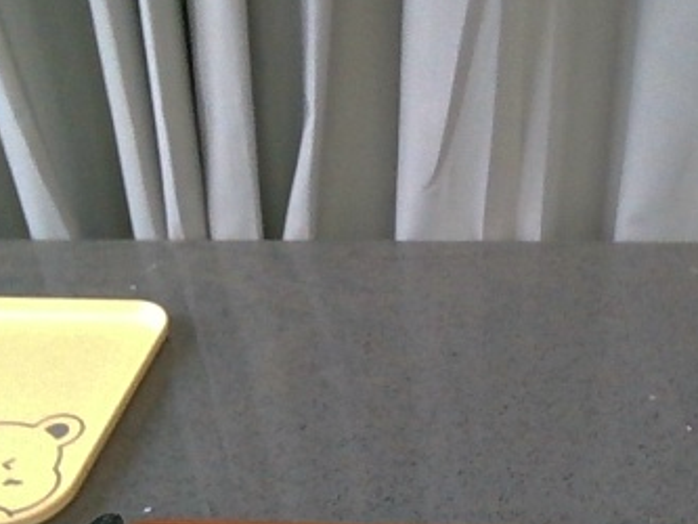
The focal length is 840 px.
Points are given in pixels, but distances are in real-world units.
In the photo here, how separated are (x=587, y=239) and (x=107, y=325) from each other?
0.394m

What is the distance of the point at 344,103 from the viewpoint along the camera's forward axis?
26.67 inches

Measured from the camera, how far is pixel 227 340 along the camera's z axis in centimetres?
58.7

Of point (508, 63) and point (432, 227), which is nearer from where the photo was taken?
point (508, 63)

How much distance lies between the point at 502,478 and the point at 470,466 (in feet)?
0.065

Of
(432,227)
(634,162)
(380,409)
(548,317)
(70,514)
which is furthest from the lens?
(432,227)

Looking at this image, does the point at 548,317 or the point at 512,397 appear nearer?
the point at 512,397

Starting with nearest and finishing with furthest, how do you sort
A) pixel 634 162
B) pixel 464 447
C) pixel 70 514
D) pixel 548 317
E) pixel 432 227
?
pixel 70 514
pixel 464 447
pixel 548 317
pixel 634 162
pixel 432 227

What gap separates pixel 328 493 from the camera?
1.450 ft

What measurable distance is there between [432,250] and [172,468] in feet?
1.003

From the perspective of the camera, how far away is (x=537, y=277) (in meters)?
0.643

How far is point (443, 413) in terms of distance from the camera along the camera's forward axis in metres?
0.498

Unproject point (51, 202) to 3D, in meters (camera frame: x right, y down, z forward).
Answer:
(-0.251, -0.049, 0.734)

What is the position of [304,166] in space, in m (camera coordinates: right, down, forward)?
(-0.035, -0.076, 0.691)

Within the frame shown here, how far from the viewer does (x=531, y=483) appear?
0.440m

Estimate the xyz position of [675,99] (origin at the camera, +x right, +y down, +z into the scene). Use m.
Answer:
(0.241, -0.119, 0.614)

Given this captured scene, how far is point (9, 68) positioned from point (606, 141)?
18.52 inches

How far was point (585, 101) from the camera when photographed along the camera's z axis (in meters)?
0.653

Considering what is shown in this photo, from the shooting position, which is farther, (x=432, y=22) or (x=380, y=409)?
(x=432, y=22)

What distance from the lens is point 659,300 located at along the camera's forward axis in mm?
601

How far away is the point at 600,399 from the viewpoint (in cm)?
50.0

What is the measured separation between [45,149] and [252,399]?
0.324 meters

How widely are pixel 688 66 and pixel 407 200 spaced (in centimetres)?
23.4
